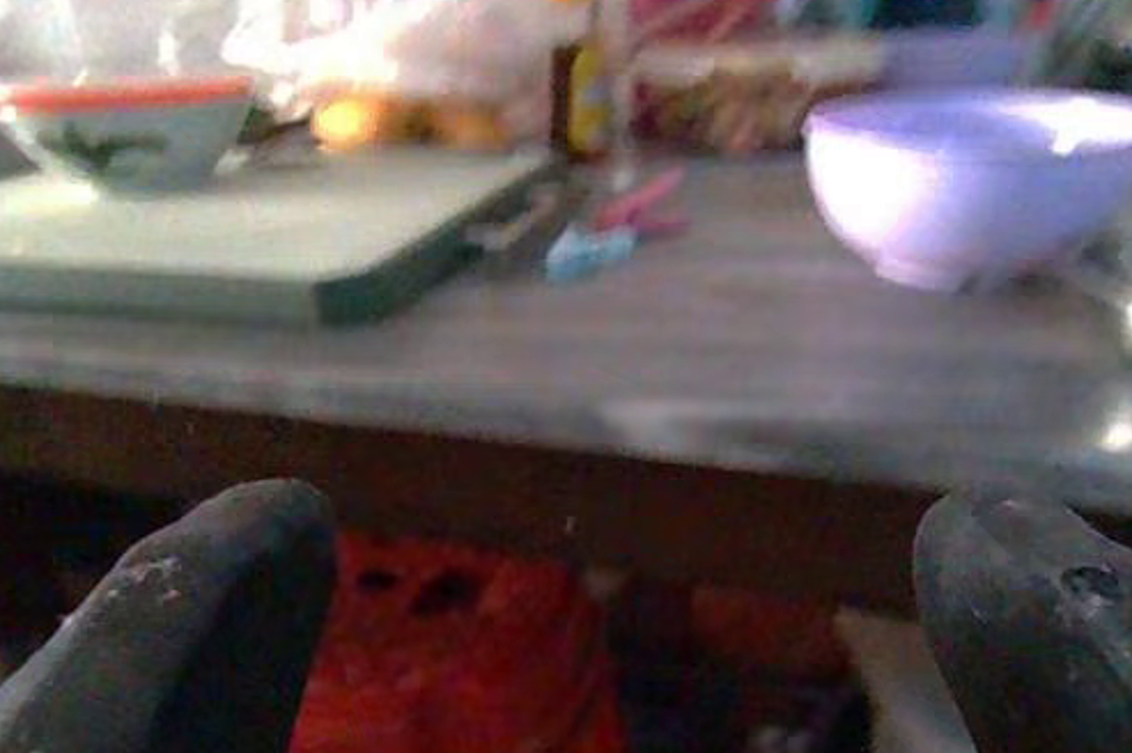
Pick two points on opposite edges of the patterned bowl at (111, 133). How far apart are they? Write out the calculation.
Actual size ≈ 5.8 cm
Edges: (111, 78), (112, 185)
Size in pixels = √((112 − 111)² + (185 − 78)²) = 107 px
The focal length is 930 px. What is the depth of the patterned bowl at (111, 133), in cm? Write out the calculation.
Distance from the camera = focal length × actual size / size in pixels = 930 × 5.8 / 107 = 50.4 cm
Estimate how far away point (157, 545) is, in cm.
7.7
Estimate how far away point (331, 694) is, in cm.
56.5
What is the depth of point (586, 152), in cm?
65.8
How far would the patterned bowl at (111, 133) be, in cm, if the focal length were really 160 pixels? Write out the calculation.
Distance from the camera = focal length × actual size / size in pixels = 160 × 5.8 / 107 = 8.7 cm
